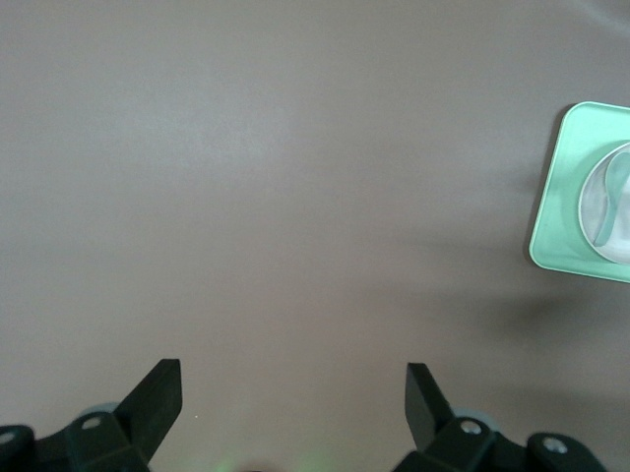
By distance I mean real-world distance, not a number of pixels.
**Question:** Give an estimate of the distance between the spot at pixel x=368, y=109 and the spot at pixel x=52, y=413. Don't use digits.
**Answer:** thirty inches

**Question:** Calculate the distance from the spot at pixel x=598, y=312 to the tray at x=556, y=210. Don't use digits.
**Answer:** seven inches

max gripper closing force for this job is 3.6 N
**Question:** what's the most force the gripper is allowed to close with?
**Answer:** 3.6 N

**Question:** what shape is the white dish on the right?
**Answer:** round

**Question:** How far back from the lens is the spot at pixel x=598, y=312? Don't use digits.
**Answer:** twenty-four inches

**Question:** Kindly provide the distance between the spot at pixel x=589, y=314 and the spot at pixel x=174, y=91. Don't use digits.
**Answer:** thirty inches

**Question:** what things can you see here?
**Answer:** there's a mint green tray holding a white round dish with a green spoon, plus two black gripper fingers over a grey surface.

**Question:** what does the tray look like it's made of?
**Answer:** it looks like it's made of smooth plastic.

